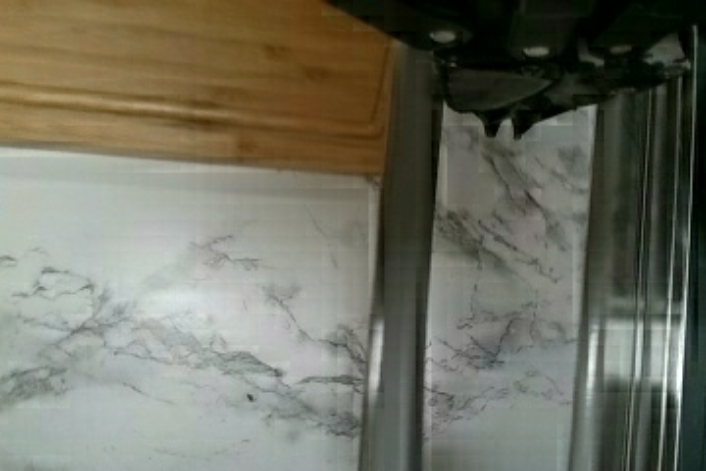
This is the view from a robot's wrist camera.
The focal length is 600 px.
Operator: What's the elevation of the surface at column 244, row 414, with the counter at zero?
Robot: 0.0 in
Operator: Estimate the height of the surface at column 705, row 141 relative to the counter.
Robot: 2.2 in
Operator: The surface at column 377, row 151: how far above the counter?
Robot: 0.7 in
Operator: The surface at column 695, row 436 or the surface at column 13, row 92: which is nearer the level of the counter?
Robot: the surface at column 13, row 92
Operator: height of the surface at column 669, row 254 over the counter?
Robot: 1.6 in
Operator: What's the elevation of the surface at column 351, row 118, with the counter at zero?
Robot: 0.8 in
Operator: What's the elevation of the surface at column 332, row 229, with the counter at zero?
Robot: 0.0 in
